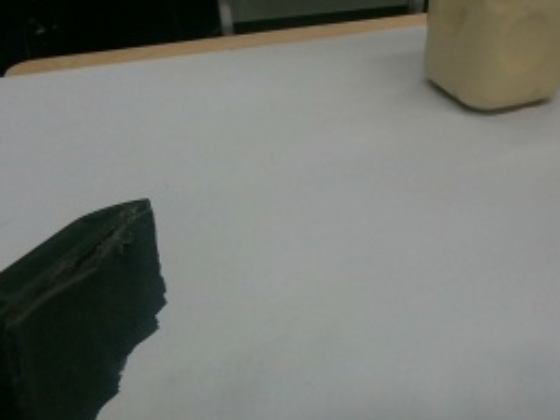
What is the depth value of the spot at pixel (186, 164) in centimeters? 28.3 cm
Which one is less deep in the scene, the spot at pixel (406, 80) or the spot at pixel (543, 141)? the spot at pixel (543, 141)
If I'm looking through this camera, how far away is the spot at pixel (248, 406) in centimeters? 16.2 cm
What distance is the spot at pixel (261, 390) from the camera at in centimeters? 16.6 cm
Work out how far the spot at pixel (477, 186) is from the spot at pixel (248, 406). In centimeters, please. 16.5 cm
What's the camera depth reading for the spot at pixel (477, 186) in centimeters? 24.5 cm
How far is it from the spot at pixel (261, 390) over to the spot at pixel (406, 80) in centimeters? 27.4 cm
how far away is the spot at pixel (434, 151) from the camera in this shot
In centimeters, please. 27.5 cm
